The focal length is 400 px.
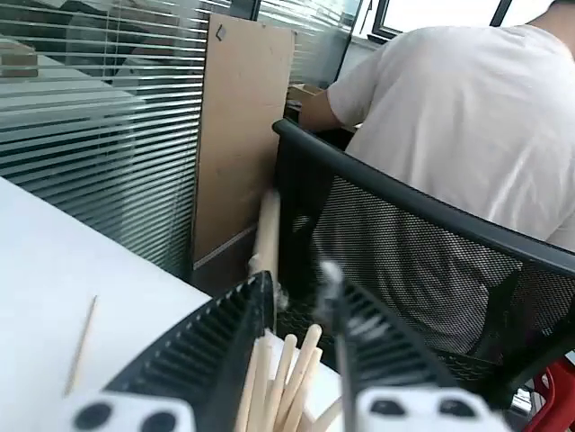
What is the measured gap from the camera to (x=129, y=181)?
1091 millimetres

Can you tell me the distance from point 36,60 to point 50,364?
25.83 inches

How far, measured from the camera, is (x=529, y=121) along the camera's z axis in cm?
59.9

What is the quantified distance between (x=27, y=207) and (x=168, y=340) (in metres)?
0.537

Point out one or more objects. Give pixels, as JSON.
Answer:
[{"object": "black mesh chair", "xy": [422, 261]}]

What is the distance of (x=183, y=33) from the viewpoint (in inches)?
41.20

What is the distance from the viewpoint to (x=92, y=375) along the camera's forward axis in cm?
35.5

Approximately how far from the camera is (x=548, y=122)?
59.3 cm

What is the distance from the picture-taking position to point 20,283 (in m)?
0.419

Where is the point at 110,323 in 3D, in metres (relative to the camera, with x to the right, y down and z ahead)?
(-0.186, 0.107, 0.408)

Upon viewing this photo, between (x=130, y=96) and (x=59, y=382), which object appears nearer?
(x=59, y=382)

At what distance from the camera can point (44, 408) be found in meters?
0.319

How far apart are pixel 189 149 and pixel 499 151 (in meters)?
0.902

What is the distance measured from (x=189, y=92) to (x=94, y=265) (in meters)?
0.793

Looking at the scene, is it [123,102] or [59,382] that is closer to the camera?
[59,382]

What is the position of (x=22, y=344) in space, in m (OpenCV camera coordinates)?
(-0.244, 0.114, 0.362)

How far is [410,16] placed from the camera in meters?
2.168

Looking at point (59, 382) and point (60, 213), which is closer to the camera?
point (59, 382)
